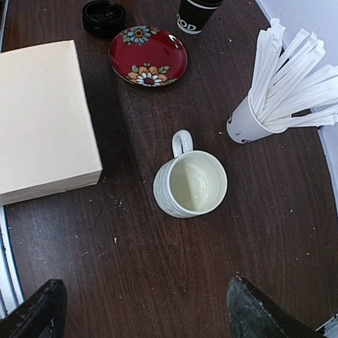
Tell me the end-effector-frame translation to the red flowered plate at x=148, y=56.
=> right: 7 millimetres, then up: 113 millimetres, then forward: 434 millimetres
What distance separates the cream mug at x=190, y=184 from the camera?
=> 406 millimetres
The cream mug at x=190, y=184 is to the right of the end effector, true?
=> yes
